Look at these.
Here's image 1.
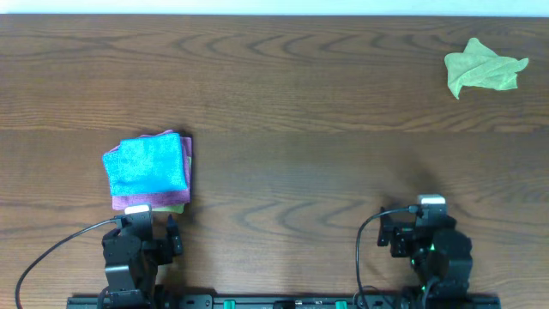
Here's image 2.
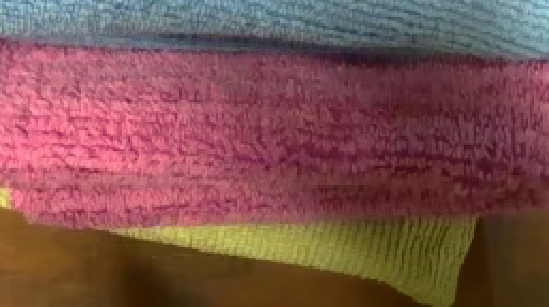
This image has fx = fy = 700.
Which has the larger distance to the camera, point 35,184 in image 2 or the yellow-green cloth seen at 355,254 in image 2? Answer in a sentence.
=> The yellow-green cloth seen at 355,254 in image 2, it's more distant.
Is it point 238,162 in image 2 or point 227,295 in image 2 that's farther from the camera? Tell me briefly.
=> Farther: point 227,295 in image 2
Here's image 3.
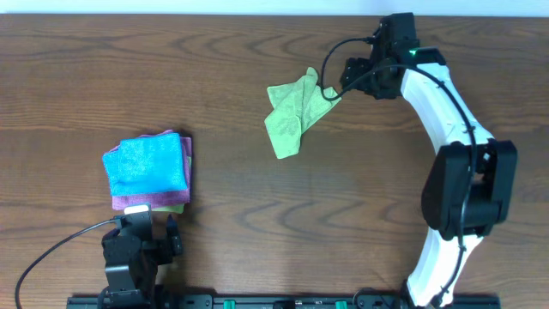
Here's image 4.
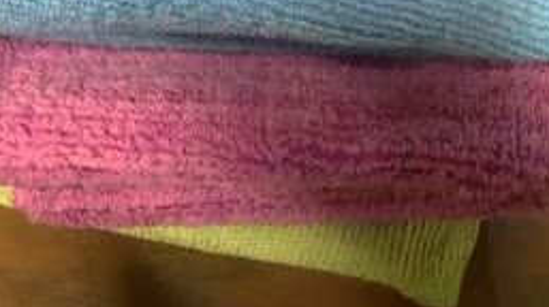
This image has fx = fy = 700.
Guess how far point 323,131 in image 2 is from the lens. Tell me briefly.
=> Approximately 14.4 cm.
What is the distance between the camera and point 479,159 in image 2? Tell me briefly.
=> Looks like 14.7 cm.
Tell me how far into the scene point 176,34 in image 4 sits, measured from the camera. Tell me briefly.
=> Looks like 13.9 cm.
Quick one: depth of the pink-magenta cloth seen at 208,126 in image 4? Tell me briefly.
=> Approximately 14.2 cm.
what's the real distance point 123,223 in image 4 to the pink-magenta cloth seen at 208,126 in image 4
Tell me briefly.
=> roughly 3.3 cm
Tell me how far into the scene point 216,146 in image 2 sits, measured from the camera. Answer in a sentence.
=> The depth is 14.4 cm.
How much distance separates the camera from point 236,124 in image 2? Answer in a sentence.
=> It's about 14.3 cm away.
